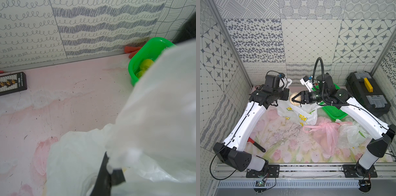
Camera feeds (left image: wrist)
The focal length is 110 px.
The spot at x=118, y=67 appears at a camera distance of 20.1 in.
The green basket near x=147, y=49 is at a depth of 17.9 in.
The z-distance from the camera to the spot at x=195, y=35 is 17.8 in.
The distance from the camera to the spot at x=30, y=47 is 17.7 in.
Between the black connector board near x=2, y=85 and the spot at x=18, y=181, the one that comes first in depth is the spot at x=18, y=181.
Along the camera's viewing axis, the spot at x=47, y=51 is 18.9 in out.
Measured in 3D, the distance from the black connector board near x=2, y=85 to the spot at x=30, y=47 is 6.4 in.
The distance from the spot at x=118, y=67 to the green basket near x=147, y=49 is 5.8 in.
